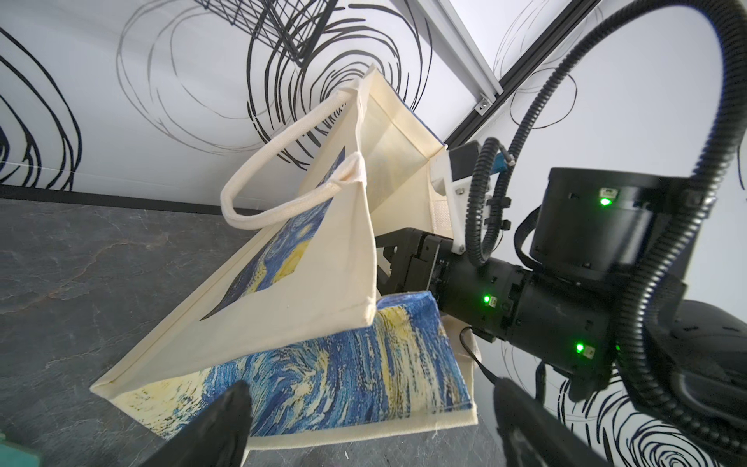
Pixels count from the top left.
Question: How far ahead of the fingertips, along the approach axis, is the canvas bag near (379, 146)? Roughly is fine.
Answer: 36 centimeters.

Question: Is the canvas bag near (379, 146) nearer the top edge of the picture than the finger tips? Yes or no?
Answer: Yes.

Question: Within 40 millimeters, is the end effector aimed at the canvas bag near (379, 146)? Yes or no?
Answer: yes

